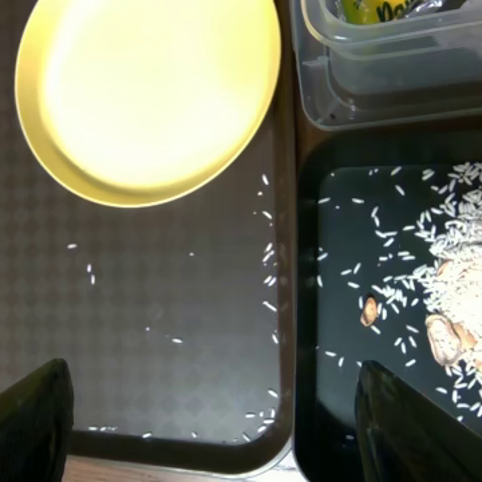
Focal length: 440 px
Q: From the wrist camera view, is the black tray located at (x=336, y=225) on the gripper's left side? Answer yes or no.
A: no
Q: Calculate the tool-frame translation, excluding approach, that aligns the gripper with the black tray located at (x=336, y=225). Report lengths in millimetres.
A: 75 right, 29 down
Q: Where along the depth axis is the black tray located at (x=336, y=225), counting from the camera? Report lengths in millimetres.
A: 259
